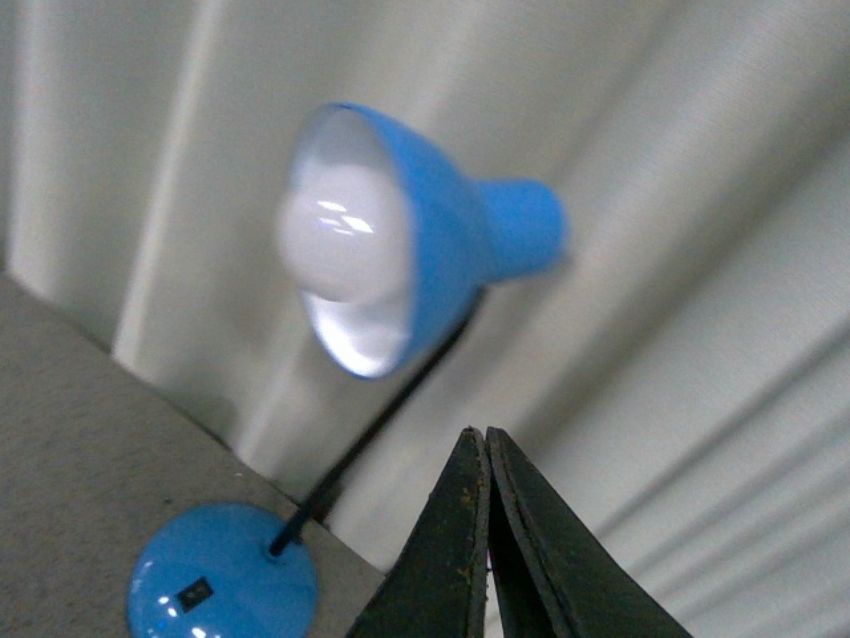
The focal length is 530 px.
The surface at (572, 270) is 34 cm above the work surface.
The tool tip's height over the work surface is 36 cm.
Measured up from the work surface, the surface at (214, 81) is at 31 cm.
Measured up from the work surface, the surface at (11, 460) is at 0 cm.
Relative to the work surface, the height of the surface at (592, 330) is 32 cm.
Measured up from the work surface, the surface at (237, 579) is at 3 cm.
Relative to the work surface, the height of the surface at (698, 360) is 34 cm.
